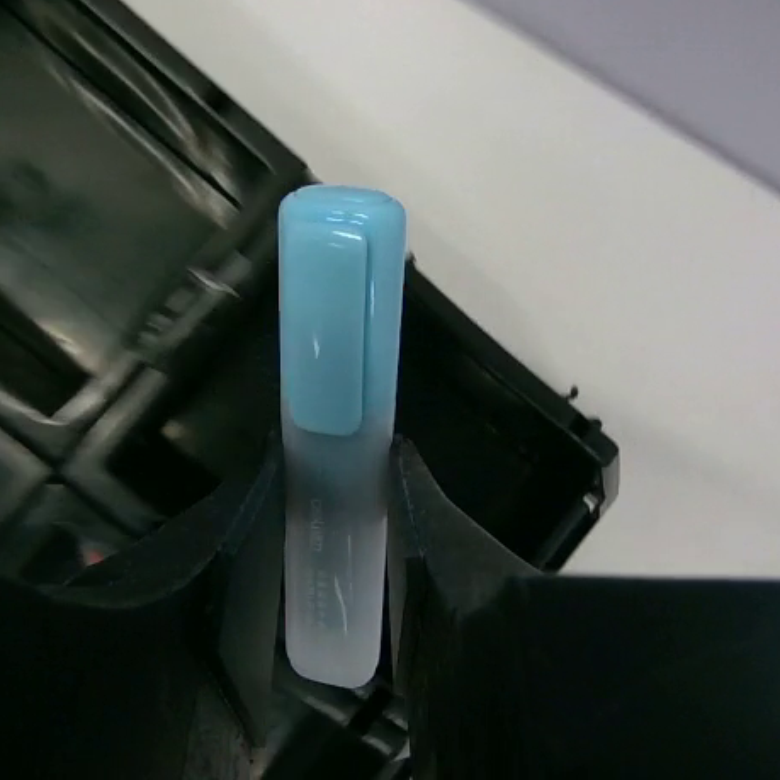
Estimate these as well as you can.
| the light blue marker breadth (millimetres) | 22 |
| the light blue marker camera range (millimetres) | 116 |
